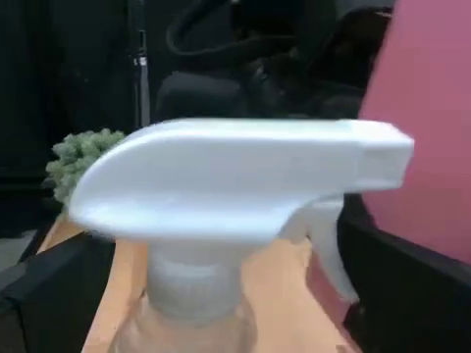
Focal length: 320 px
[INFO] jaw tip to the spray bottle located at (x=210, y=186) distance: 0.035 m
